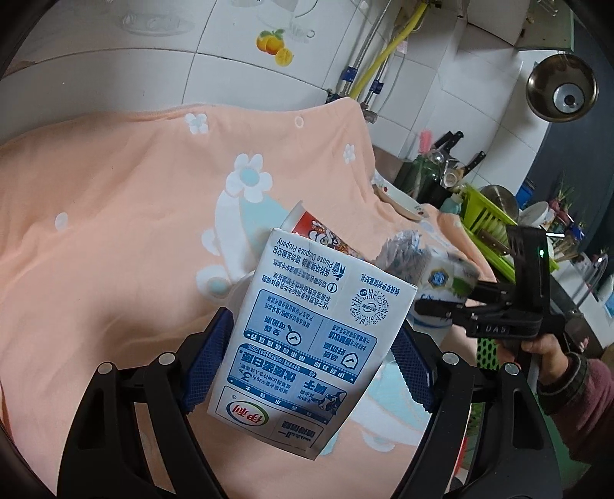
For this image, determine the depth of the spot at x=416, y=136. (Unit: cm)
71.0 cm
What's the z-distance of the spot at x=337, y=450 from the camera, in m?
0.137 m
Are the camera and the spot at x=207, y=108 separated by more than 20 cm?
yes
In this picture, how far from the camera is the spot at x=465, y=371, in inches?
2.4 in
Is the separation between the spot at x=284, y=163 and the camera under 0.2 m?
no
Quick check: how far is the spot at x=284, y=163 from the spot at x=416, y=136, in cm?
55.6 cm
